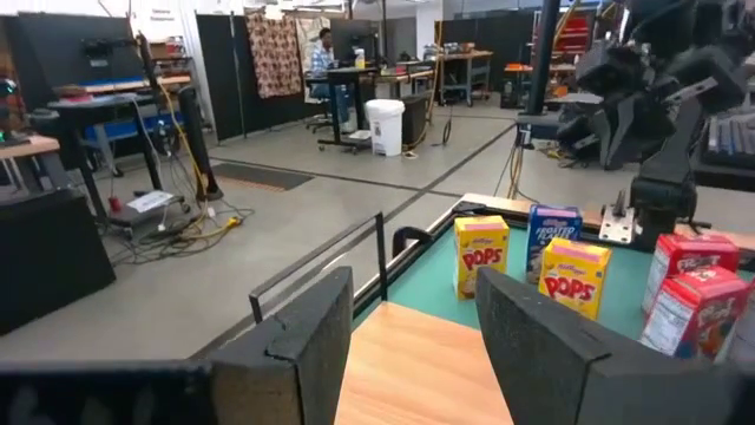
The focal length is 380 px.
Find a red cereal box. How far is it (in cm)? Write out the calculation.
Position in the image: (701, 300)
Opposite edges: (657, 295), (732, 327)
Apparent span = sqrt((732 - 657)^2 + (327 - 295)^2) = 82 px
Real span: about 8.7 cm
Depth = focal length * real span / apparent span = 380 * 8.7 / 82 = 40.3 cm
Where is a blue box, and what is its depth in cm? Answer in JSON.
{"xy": [555, 220], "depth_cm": 56.9}
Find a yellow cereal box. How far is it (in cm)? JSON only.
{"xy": [575, 261], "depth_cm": 46.3}
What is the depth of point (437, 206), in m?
3.022
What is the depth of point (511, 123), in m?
5.387
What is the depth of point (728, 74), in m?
0.335
